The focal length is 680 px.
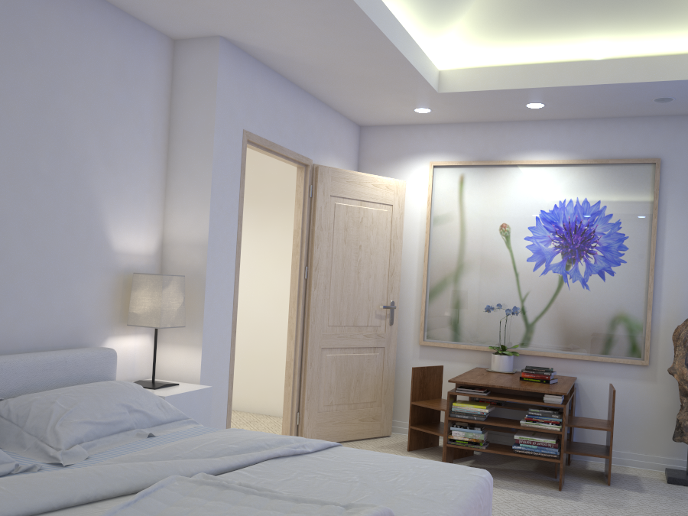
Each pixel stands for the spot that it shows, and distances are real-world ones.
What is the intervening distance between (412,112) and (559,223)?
4.52 ft

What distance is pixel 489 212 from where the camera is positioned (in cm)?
522

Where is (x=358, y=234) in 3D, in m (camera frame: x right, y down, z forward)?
(0.11, -0.18, 5.07)

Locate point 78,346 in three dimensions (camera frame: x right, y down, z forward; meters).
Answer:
(-1.28, 0.43, 3.27)

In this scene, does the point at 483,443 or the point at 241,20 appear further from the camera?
the point at 483,443

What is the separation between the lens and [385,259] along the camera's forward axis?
5236 mm

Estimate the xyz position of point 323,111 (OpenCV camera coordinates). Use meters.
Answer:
(-0.15, -1.08, 5.02)

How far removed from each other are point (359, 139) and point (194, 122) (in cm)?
214

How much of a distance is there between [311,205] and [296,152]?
41 cm

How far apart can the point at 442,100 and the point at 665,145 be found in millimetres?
1613

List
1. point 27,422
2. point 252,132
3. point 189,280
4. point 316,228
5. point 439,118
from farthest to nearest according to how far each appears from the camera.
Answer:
point 439,118 → point 316,228 → point 252,132 → point 189,280 → point 27,422

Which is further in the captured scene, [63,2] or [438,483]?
[63,2]

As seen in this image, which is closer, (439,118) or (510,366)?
(510,366)

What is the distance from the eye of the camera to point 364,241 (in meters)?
5.10

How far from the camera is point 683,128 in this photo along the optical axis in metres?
4.74

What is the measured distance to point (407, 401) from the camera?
5397mm

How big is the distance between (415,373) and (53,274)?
2659 millimetres

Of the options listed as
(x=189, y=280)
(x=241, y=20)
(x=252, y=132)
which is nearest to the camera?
(x=241, y=20)

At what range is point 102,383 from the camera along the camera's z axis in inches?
115

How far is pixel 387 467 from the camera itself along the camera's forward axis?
2485 mm

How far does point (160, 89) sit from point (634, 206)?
331 centimetres

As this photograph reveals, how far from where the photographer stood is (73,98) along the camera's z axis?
3202 mm

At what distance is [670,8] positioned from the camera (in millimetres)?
3925
